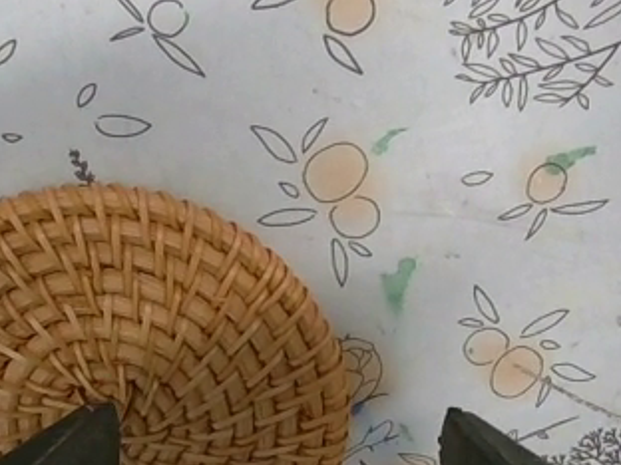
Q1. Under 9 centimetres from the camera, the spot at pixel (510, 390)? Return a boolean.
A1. false

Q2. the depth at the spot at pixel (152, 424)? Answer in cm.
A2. 15.7 centimetres

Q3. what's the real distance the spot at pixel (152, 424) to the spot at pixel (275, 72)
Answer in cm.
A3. 7.4 centimetres

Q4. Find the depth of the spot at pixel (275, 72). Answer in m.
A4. 0.148 metres

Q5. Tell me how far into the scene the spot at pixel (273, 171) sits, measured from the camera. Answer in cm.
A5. 15.3 centimetres

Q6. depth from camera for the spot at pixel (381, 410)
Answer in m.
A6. 0.170 metres

